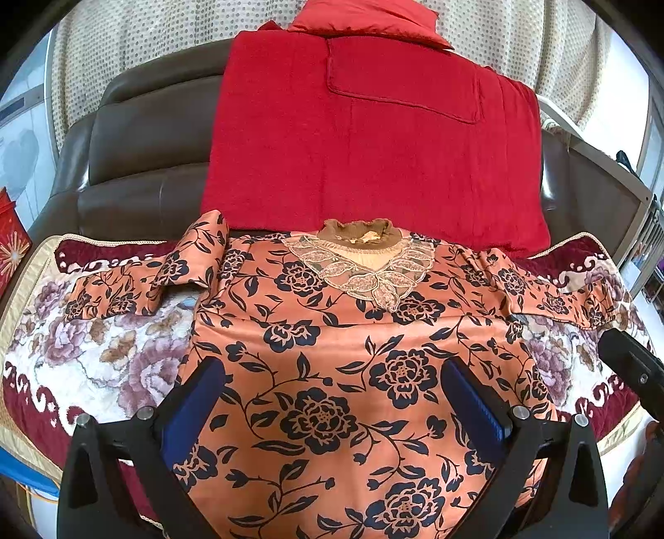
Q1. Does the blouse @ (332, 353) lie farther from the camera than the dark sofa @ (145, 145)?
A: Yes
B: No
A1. B

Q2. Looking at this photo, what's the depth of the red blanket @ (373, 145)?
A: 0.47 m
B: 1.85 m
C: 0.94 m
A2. A

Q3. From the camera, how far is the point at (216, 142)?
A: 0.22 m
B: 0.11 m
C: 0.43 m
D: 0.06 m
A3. C

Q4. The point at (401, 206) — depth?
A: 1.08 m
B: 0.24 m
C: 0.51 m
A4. C

